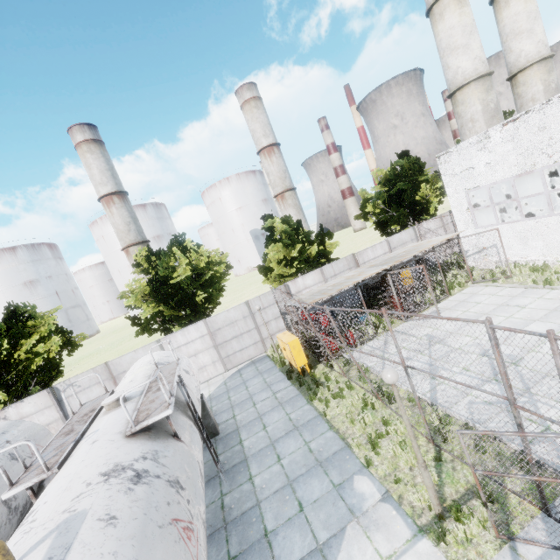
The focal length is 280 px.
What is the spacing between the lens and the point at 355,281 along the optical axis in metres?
14.3

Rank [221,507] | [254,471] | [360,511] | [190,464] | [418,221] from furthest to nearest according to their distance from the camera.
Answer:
1. [418,221]
2. [254,471]
3. [221,507]
4. [360,511]
5. [190,464]

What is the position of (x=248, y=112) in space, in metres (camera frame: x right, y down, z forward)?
(-7.30, -38.30, 64.00)

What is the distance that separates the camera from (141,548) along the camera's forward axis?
3.62 meters

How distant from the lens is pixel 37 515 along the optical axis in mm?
4191

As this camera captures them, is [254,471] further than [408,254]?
No

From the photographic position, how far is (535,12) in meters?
21.5

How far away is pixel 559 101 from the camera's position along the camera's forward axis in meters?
12.2

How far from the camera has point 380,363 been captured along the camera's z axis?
12.3m

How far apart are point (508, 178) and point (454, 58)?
39.4 feet

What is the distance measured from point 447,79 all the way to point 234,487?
29.1 meters

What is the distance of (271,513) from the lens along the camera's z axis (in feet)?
24.2

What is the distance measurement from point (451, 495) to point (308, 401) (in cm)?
603

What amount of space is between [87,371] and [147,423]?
43.7ft

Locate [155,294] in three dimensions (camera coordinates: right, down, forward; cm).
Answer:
(-883, 102, 1983)

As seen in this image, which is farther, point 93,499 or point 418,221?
point 418,221

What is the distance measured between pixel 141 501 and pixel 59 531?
0.99 metres

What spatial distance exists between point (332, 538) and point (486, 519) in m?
3.15

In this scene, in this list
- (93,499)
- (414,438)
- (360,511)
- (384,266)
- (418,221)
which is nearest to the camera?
(93,499)

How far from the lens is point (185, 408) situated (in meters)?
8.05

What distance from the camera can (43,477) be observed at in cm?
542

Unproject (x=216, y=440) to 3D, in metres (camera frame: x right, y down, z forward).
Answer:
(-2.58, 6.54, 11.41)

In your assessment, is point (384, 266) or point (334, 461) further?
point (384, 266)
